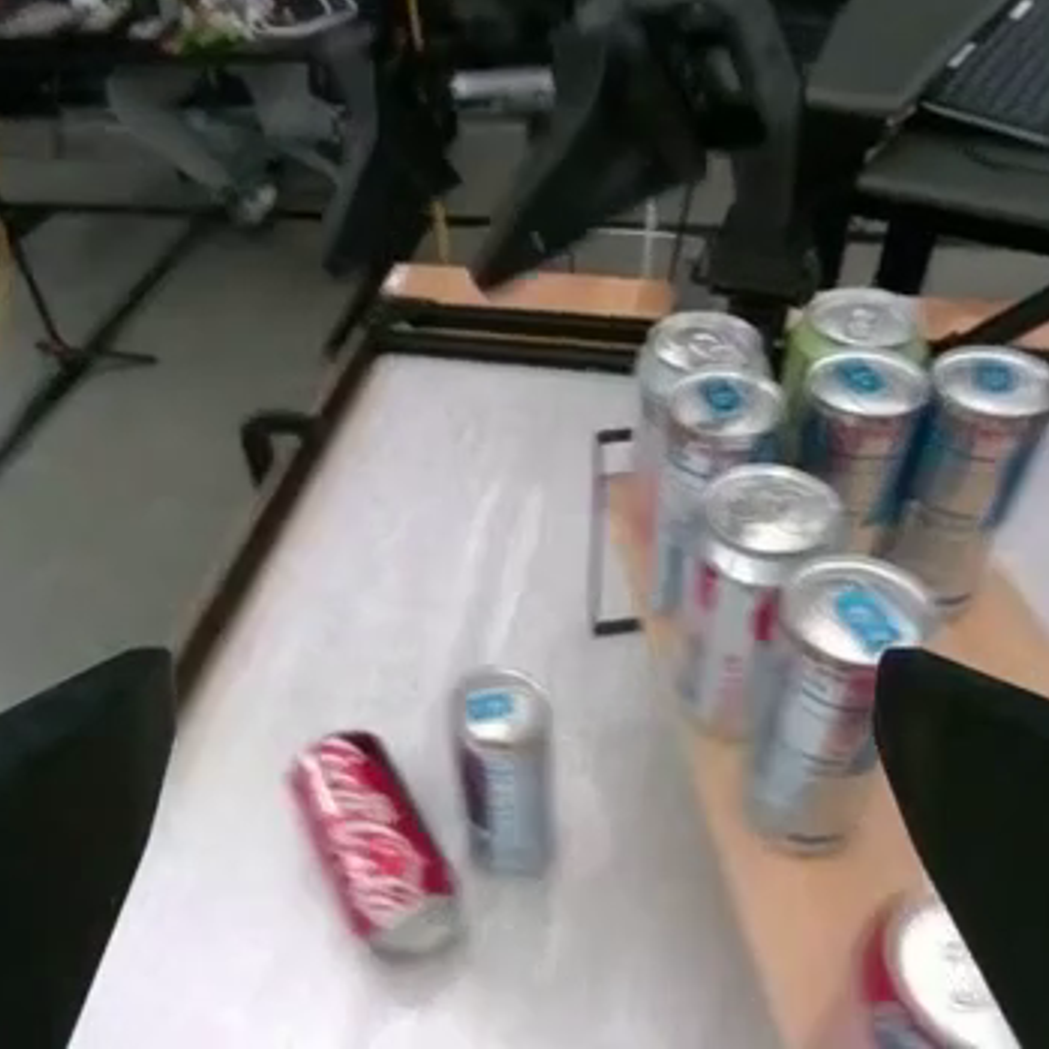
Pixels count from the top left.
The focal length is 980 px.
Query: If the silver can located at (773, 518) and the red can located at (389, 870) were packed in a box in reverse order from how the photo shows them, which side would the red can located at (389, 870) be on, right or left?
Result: Right
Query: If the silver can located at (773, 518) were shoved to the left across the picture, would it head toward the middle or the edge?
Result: The middle
